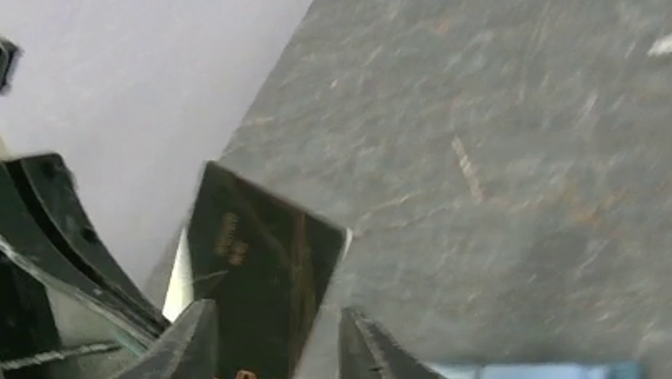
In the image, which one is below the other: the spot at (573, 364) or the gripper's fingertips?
The spot at (573, 364).

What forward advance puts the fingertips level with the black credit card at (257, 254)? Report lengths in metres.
0.044 metres.

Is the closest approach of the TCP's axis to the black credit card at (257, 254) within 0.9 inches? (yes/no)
No.

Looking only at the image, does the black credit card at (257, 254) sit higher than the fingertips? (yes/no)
Yes.

